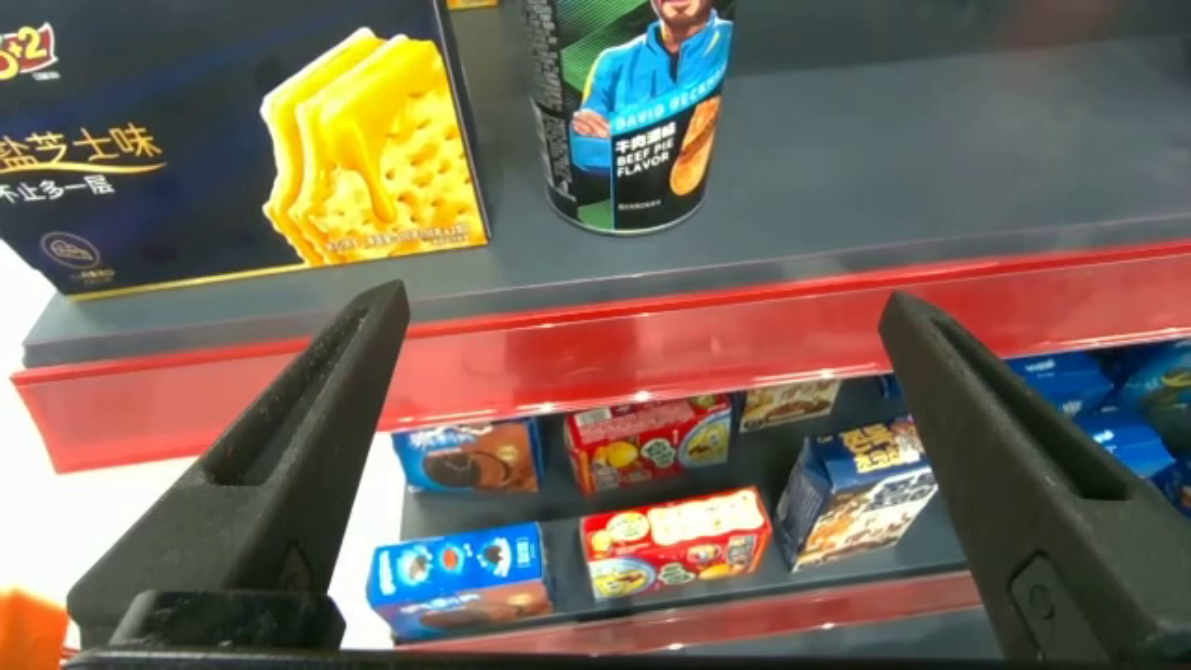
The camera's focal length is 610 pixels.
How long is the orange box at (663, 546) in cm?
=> 14.3
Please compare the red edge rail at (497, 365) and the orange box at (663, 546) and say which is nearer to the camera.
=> red edge rail
